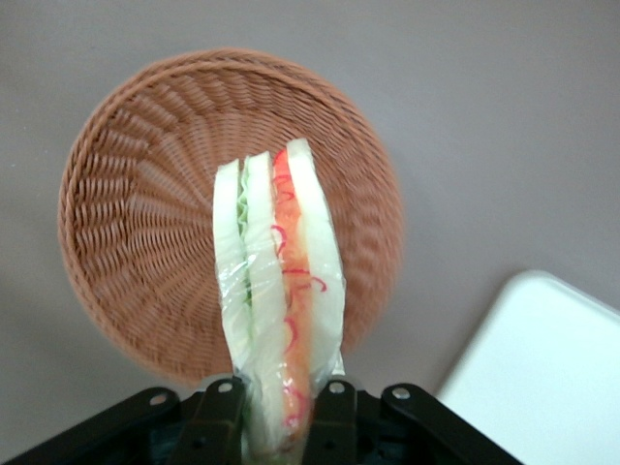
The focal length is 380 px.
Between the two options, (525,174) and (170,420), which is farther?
(525,174)

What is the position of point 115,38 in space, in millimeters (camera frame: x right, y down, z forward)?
(-184, -187, 349)

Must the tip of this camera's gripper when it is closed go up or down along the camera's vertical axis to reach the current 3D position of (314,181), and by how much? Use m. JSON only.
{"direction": "up", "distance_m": 0.075}

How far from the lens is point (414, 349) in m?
0.381

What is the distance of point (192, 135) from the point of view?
0.346 m

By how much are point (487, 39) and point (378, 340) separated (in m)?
0.304

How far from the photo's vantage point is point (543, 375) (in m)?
0.380

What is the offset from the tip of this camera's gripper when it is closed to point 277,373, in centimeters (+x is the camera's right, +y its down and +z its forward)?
(0.1, -0.9, -4.4)

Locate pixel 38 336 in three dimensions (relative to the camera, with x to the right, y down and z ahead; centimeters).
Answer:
(-28.4, 10.3, 38.6)

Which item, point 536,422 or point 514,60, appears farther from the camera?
point 536,422

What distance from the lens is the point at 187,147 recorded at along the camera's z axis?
347mm

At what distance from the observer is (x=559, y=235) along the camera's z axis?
1.195 feet

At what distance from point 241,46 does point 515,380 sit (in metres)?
0.425

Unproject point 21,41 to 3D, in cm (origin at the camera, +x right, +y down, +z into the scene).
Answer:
(-27.2, -18.3, 35.1)

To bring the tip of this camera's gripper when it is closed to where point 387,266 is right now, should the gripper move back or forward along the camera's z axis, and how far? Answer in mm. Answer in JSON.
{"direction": "forward", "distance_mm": 148}

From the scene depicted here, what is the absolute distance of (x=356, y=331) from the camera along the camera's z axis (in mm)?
319

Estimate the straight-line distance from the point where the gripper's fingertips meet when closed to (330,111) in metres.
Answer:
0.208

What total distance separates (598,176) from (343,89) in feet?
0.843

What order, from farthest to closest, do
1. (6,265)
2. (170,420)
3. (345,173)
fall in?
1. (6,265)
2. (345,173)
3. (170,420)

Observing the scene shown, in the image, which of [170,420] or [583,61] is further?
[583,61]

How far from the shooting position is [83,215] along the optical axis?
32.6 cm

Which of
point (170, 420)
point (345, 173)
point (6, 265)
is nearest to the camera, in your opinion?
point (170, 420)

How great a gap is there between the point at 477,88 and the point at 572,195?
0.138m

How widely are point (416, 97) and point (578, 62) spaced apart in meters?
0.151

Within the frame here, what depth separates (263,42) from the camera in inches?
13.67

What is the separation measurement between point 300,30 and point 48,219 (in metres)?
0.307

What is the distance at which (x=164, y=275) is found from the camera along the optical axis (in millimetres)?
365
